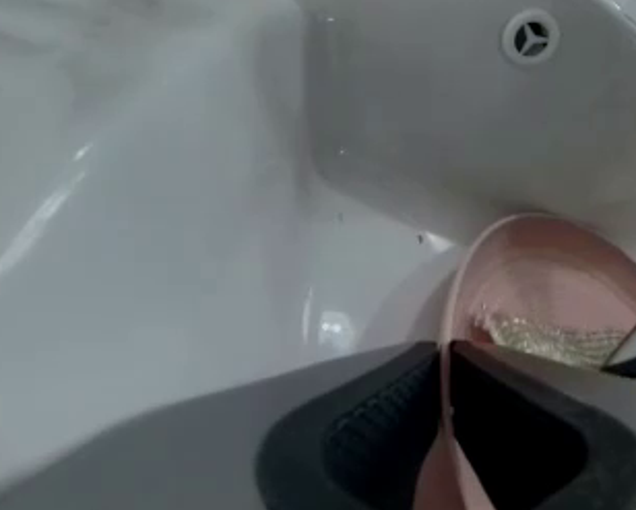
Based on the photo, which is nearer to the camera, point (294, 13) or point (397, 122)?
point (294, 13)

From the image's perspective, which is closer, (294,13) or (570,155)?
(294,13)

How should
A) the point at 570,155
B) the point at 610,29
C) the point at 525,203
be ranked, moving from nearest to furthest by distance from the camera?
the point at 610,29 < the point at 570,155 < the point at 525,203

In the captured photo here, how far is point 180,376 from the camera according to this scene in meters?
0.125

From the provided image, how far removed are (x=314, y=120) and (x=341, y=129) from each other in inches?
0.55

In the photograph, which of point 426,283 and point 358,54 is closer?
point 358,54

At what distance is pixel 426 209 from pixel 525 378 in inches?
4.47

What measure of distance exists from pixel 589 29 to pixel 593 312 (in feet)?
0.596

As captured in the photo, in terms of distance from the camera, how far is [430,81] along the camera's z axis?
120mm

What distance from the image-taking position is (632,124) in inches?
4.03

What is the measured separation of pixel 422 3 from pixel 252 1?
6.7 cm

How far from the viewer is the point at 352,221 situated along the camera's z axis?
0.160 metres

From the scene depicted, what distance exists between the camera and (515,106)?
0.118m

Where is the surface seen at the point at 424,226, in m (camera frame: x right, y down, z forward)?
(0.058, -0.015, 0.168)

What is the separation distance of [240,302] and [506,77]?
0.511ft

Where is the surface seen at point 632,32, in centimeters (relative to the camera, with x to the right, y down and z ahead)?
(14.0, -10.3, 7.0)

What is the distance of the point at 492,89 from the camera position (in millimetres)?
115

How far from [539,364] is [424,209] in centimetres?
10.8

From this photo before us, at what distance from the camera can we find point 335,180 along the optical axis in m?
0.160

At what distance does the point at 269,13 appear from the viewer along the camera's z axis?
100 millimetres

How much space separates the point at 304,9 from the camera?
106 millimetres

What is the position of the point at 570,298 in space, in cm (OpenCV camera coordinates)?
(15.8, 3.7, 15.9)

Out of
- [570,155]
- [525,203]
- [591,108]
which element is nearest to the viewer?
[591,108]
